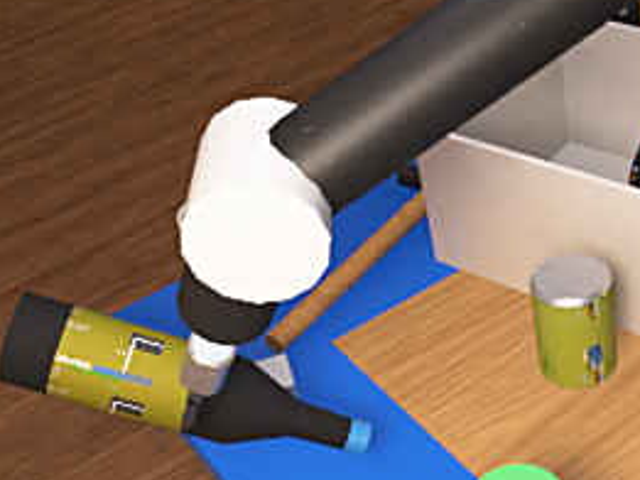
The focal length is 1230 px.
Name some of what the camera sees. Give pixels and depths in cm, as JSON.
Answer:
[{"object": "hammer", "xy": [351, 268], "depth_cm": 130.9}, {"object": "bottle", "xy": [148, 380], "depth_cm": 100.0}, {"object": "can", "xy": [575, 322], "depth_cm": 107.0}]

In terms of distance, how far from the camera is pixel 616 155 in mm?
1408

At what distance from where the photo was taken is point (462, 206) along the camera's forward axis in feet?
4.079

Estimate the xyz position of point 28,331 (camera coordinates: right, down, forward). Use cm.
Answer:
(-22.5, 7.4, 99.4)

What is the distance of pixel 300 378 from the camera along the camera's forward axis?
4.008 feet

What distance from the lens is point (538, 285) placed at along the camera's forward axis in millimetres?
1086

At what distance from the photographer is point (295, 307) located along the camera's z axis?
1.276 m

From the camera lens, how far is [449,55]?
0.751 m

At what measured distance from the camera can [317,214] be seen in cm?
75.2

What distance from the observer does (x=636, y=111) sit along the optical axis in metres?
1.351
